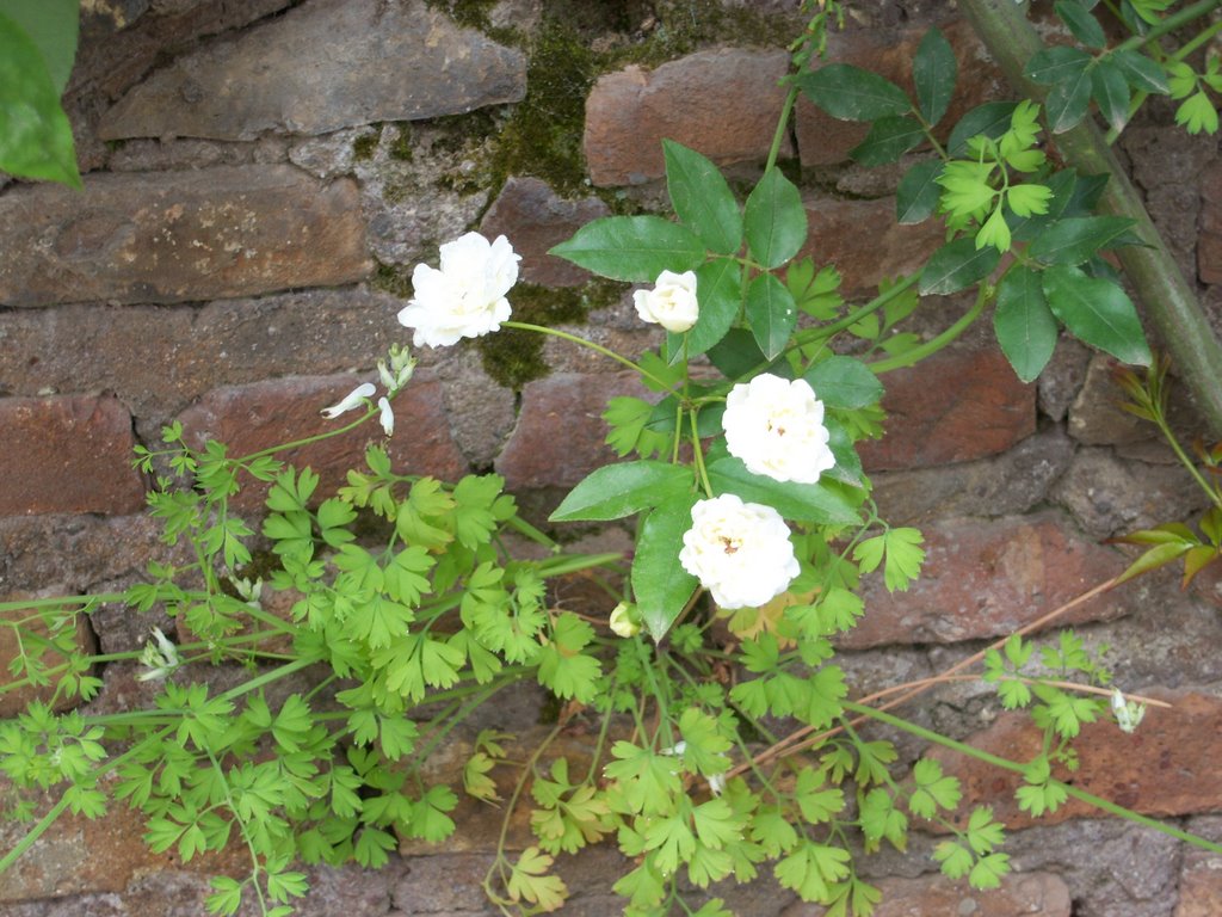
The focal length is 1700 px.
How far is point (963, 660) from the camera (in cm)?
66.3
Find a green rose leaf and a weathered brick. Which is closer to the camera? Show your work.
Green rose leaf: at (631, 248), depth ≈ 55.3 cm
Weathered brick: at (304, 419), depth ≈ 62.2 cm
Compare the depths: 55.3 < 62.2
Answer: green rose leaf
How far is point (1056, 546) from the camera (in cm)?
65.2
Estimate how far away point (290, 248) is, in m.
0.609
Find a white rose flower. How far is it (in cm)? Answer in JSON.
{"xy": [462, 291], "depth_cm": 54.5}
